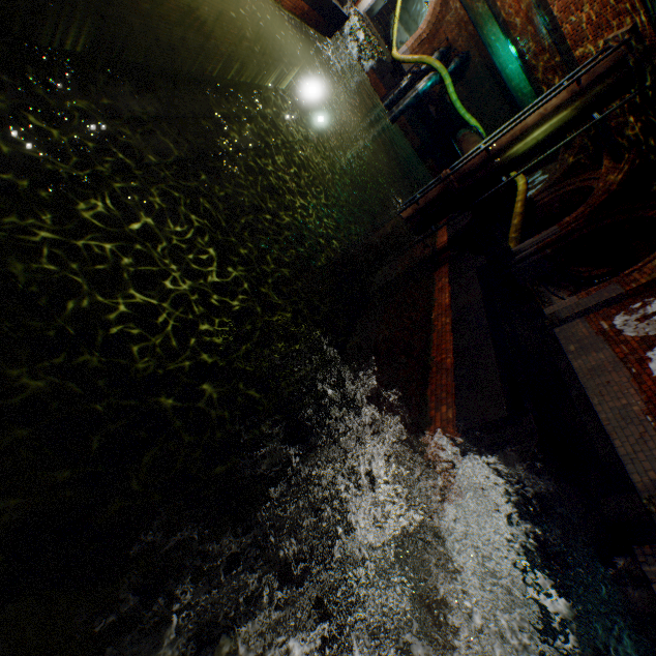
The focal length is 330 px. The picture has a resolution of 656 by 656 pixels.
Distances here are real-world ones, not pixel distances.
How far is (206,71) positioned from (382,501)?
45.6 feet

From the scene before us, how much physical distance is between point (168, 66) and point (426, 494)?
43.2ft

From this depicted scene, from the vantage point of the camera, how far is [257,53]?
42.5 feet

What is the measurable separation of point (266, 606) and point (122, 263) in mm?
6981

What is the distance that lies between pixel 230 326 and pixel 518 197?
12.9 meters

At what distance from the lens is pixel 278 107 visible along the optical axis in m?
17.0

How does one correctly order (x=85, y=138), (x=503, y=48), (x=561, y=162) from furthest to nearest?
1. (x=503, y=48)
2. (x=561, y=162)
3. (x=85, y=138)

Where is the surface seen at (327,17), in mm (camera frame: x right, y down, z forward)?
(-22, -13550, 14430)

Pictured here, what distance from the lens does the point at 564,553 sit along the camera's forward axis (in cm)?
344

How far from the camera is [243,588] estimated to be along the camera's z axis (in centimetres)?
500

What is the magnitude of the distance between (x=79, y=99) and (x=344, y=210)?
12.8 metres

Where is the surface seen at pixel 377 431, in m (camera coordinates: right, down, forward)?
(0.86, 1.83, 5.82)

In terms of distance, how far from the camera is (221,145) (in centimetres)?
1197

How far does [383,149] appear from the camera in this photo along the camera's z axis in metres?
22.7

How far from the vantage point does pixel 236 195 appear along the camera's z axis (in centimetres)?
1172

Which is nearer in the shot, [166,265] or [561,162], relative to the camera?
[166,265]

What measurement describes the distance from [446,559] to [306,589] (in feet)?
7.26

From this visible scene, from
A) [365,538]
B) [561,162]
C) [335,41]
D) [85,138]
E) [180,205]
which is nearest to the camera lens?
[365,538]

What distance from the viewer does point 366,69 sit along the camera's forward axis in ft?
68.0

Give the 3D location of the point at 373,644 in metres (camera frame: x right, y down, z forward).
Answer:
(0.46, 3.24, 3.40)

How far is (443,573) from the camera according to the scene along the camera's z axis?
3445mm

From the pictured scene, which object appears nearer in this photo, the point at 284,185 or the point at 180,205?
the point at 180,205
